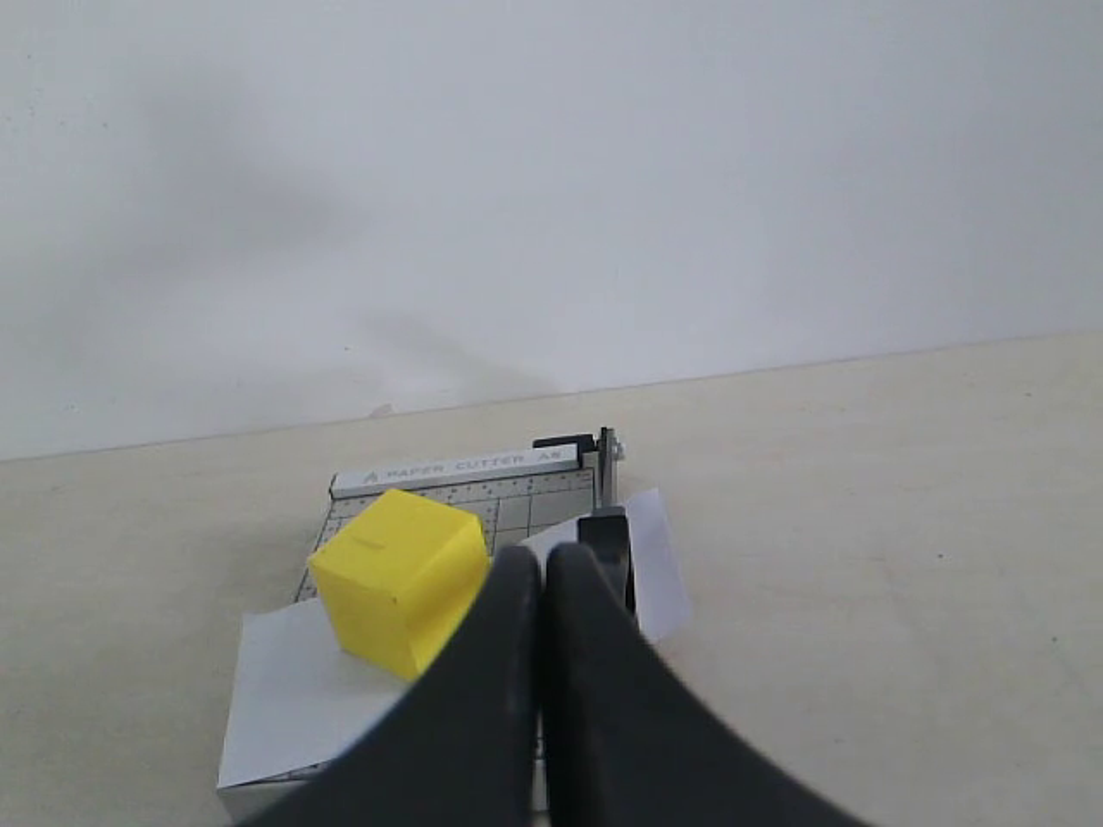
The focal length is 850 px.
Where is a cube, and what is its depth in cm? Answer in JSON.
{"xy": [400, 576], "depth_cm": 39.5}
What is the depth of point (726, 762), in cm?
6.9
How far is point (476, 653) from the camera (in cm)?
8.7
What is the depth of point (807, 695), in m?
0.416
